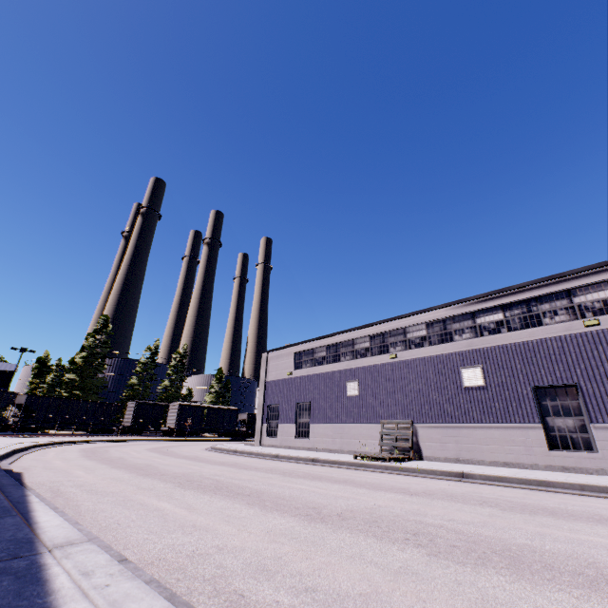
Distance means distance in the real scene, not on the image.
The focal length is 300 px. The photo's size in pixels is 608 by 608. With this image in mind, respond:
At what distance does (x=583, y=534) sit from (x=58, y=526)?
23.9 ft

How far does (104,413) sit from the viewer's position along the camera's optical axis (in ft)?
138

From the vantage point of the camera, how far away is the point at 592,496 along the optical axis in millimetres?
8141

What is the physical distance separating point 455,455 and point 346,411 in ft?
22.5

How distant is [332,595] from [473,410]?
563 inches

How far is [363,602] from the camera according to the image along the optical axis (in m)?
2.58

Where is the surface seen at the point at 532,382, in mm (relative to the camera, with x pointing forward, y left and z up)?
(13125, -9864, -3384)

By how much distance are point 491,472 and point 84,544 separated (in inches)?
486

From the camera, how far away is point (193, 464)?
13.0 m

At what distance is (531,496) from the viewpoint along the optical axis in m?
7.92

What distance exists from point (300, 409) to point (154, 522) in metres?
18.9

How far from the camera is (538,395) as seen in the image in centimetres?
1297

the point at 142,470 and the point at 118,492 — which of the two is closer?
the point at 118,492

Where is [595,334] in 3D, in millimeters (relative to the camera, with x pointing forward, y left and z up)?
(12125, -11613, -1231)

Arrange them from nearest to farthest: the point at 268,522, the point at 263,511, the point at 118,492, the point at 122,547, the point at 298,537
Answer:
the point at 122,547 < the point at 298,537 < the point at 268,522 < the point at 263,511 < the point at 118,492

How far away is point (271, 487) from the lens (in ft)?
25.9

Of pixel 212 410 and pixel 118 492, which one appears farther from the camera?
pixel 212 410

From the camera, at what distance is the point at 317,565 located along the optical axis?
10.8 feet

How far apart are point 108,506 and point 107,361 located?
62.0 m

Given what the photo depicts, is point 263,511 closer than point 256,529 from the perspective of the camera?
No

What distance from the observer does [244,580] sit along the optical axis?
2887 millimetres

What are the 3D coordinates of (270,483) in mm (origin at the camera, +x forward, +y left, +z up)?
(8656, 960, -5099)

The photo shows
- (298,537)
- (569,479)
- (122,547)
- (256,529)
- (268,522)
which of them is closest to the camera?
(122,547)
